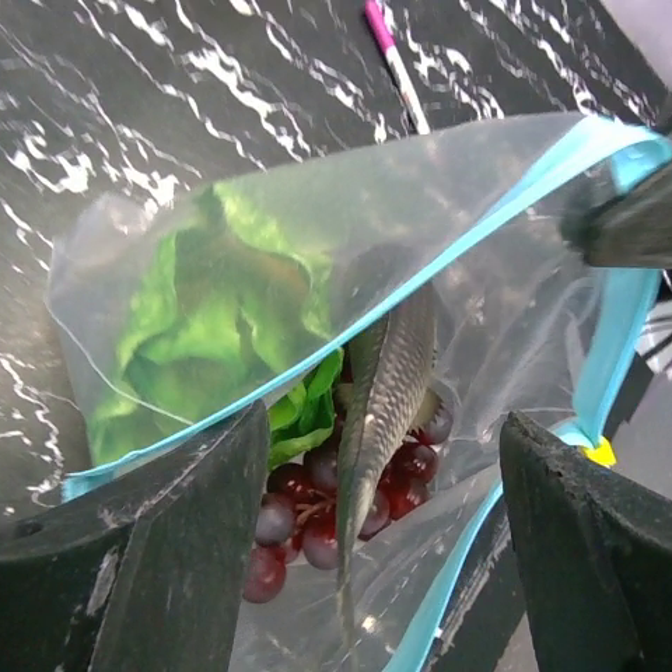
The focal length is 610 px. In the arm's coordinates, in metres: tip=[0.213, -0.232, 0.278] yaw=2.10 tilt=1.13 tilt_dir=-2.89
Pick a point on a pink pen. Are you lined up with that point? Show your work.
Pink pen: pixel (380, 31)
Going straight down, the gripper lands at: (176, 438)
Gap right in the picture ≈ 0.133 m
Gap up in the picture ≈ 0.326 m
Picture right, in the arm's axes = (cos(yaw), sin(yaw)) = (cos(2.10), sin(2.10)) = (-0.505, 0.863)
Picture up, in the arm's axes = (-sin(yaw), cos(yaw)) = (-0.863, -0.505)
Move = gap right * picture right + gap up * picture up = 0.133 * (-0.505, 0.863) + 0.326 * (-0.863, -0.505) = (-0.349, -0.050) m
Goal = tip + move = (0.213, -0.232) + (-0.349, -0.050) = (-0.136, -0.282) m
Length of the move = sqrt((-0.349)^2 + (-0.050)^2) = 0.353 m
Lined up (within 0.02 m)? 0.353 >= 0.02, so no
